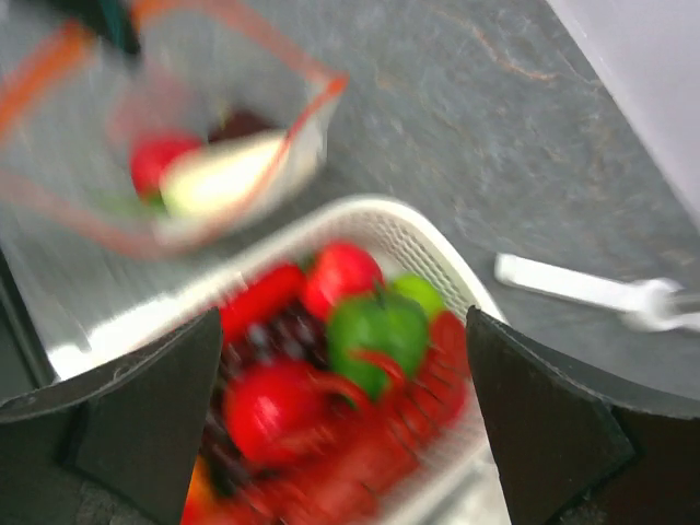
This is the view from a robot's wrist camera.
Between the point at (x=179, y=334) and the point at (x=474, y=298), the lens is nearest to the point at (x=179, y=334).
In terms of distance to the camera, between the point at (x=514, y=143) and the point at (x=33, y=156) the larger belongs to the point at (x=514, y=143).
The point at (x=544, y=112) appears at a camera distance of 52.2 cm.
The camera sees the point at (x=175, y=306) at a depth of 33.4 cm.
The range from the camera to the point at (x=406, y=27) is 52.2 cm.
